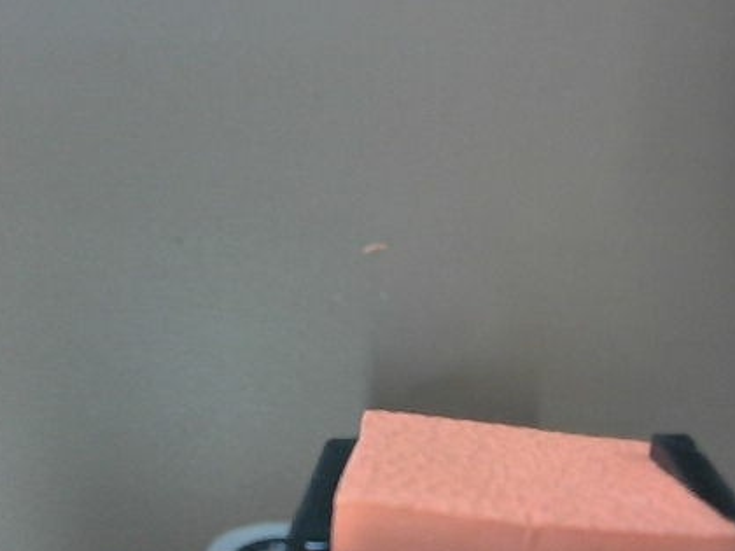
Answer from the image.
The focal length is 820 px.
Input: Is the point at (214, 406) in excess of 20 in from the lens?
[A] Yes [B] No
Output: B
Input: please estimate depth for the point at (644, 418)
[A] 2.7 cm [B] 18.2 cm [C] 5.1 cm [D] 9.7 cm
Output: B
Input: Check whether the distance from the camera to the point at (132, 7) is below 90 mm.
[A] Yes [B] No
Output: B
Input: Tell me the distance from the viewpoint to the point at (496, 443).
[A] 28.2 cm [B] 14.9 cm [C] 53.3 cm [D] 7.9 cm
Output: B
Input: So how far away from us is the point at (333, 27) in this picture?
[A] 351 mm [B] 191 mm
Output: B
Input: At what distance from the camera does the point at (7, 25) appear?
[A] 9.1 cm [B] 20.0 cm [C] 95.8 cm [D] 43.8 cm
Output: B
